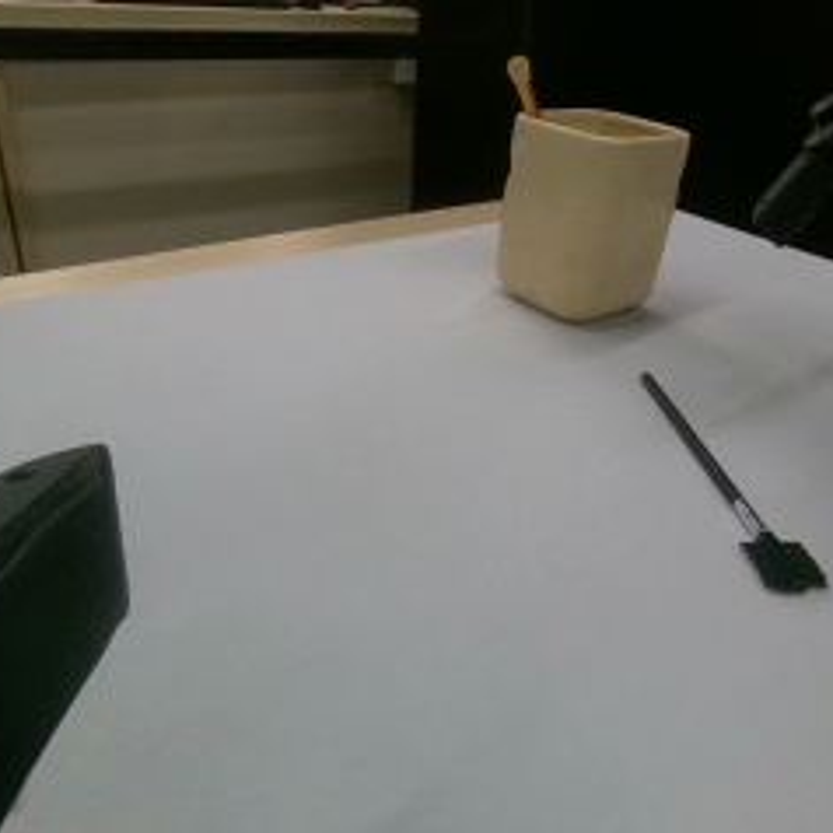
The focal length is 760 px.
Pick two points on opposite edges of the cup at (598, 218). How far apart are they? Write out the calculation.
Physical size ~ 9.8 cm
Edge pixels: (506, 197), (666, 234)
Size in the image = sqrt((666 - 506)**2 + (234 - 197)**2) = 164 px
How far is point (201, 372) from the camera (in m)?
0.377
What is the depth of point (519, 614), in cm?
25.3
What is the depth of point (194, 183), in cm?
161.5
